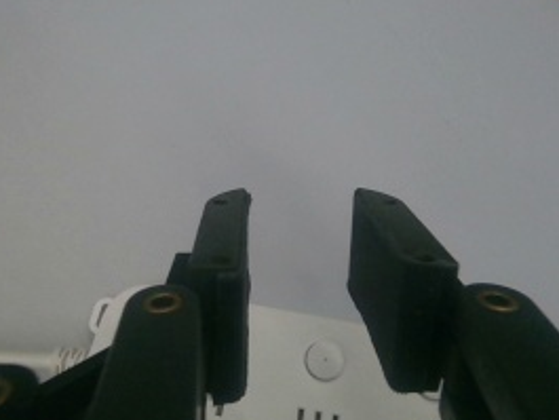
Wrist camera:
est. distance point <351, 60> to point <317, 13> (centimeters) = 4.8
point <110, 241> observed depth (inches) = 8.8
